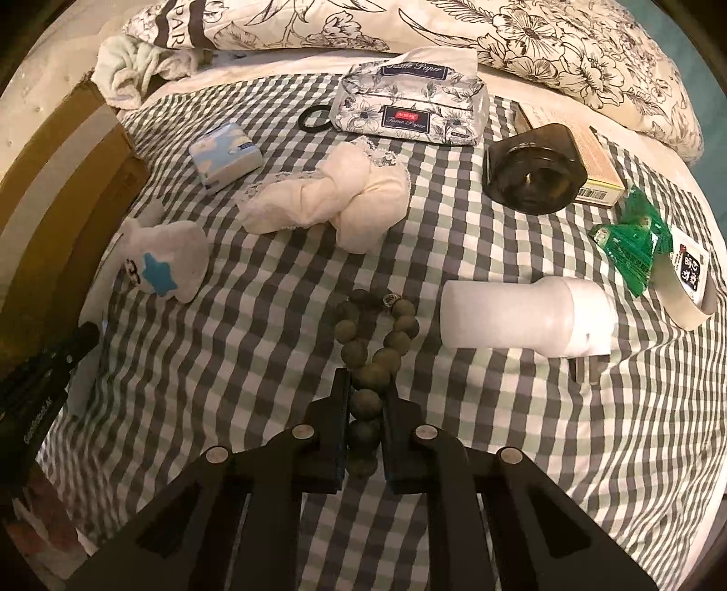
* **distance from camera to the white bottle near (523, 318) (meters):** 0.114
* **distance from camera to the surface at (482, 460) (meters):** 0.067
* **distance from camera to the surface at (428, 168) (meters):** 0.183
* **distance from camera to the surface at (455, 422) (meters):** 0.125
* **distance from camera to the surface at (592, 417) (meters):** 0.111
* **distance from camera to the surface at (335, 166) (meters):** 0.136
